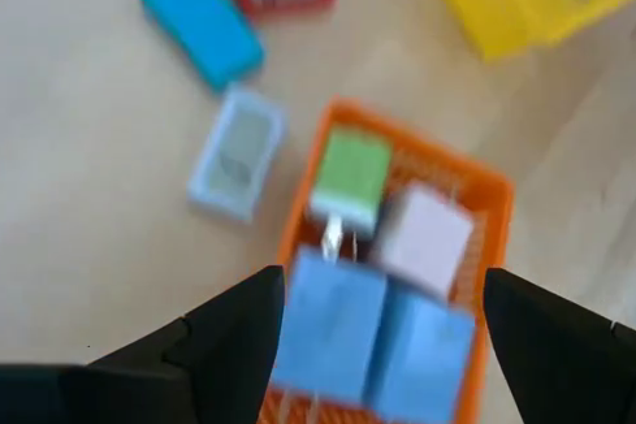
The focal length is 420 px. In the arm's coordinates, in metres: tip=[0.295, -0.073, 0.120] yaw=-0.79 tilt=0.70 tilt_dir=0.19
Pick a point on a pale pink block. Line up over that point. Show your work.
Pale pink block: pixel (427, 237)
Where the gripper would land: (292, 291)
Error right in the picture: about 0.067 m
Error up in the picture: about 0.026 m
Picture right, in the arm's axes = (cos(yaw), sin(yaw)) = (cos(-0.79), sin(-0.79)) = (0.704, -0.710)
Picture up, in the arm's axes = (-sin(yaw), cos(yaw)) = (0.710, 0.704)
Move = error right * picture right + error up * picture up = 0.067 * (0.704, -0.710) + 0.026 * (0.710, 0.704) = (0.066, -0.029) m
New position = tip + move = (0.295, -0.073) + (0.066, -0.029) = (0.361, -0.102) m
Length of the move = sqrt(0.066^2 + (-0.029)^2) = 0.072 m
Lined up before the move (within 0.02 m)? 0.072 >= 0.02, so no
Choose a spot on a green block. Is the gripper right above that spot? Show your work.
Green block: pixel (351, 172)
Where the gripper would land: (292, 291)
Error right in the picture: about 0.022 m
Error up in the picture: about 0.052 m
Picture right, in the arm's axes = (cos(yaw), sin(yaw)) = (cos(-0.79), sin(-0.79)) = (0.704, -0.710)
Picture up, in the arm's axes = (-sin(yaw), cos(yaw)) = (0.710, 0.704)
Move = error right * picture right + error up * picture up = 0.022 * (0.704, -0.710) + 0.052 * (0.710, 0.704) = (0.052, 0.021) m
New position = tip + move = (0.295, -0.073) + (0.052, 0.021) = (0.347, -0.052) m
Length of the move = sqrt(0.052^2 + 0.021^2) = 0.056 m
Lined up (within 0.02 m)? 0.056 >= 0.02, so no
